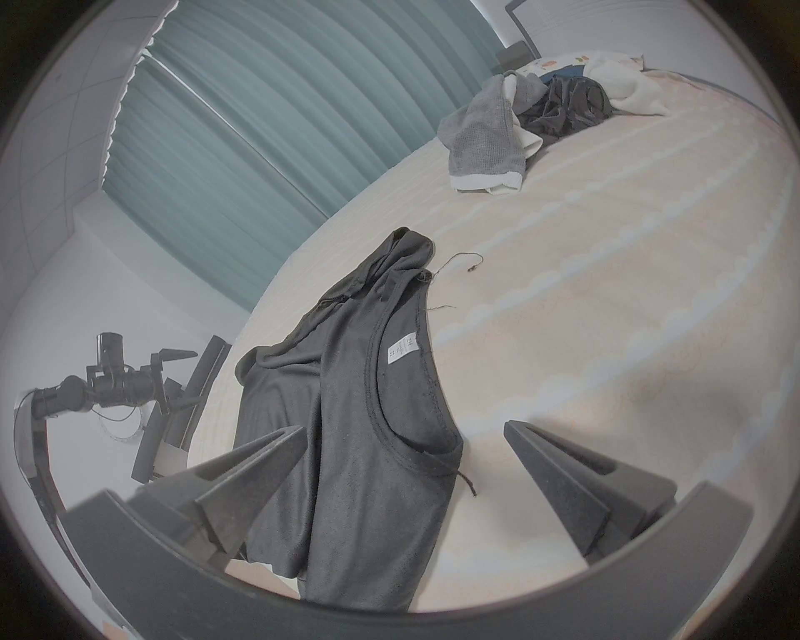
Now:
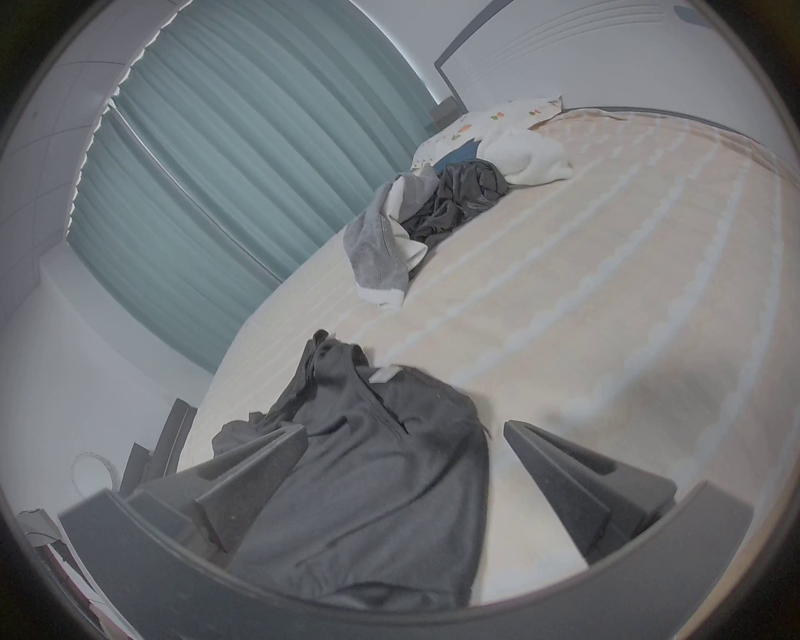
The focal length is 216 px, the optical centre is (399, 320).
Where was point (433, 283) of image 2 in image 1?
[556, 170]
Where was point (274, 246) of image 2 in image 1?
[324, 182]
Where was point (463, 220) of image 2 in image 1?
[571, 130]
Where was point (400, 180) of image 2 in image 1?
[511, 77]
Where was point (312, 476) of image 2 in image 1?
[418, 365]
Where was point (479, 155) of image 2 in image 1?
[586, 74]
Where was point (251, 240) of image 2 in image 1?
[300, 175]
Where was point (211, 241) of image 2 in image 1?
[258, 176]
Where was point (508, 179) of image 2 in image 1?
[612, 103]
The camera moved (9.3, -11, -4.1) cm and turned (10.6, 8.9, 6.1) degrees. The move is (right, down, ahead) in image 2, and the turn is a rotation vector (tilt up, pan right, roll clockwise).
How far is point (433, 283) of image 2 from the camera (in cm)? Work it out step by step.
Same point in image 1: (556, 170)
Lens distortion: too large to triangulate
Depth ≈ 29.3 cm
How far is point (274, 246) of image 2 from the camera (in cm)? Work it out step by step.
Same point in image 1: (324, 182)
Lens distortion: too large to triangulate
Depth ≈ 144.2 cm
